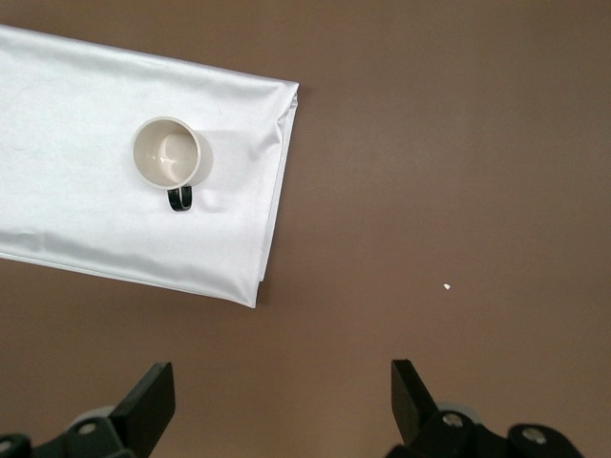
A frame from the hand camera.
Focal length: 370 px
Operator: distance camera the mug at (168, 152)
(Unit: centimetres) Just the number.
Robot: 56.5
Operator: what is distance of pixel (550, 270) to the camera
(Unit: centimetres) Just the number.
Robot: 58.2
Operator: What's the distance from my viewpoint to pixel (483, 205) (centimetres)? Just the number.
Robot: 57.3
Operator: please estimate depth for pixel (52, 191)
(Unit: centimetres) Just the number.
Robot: 56.8
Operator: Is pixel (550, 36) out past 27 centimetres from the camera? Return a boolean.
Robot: True
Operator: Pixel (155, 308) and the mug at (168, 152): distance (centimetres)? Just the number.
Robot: 25.0
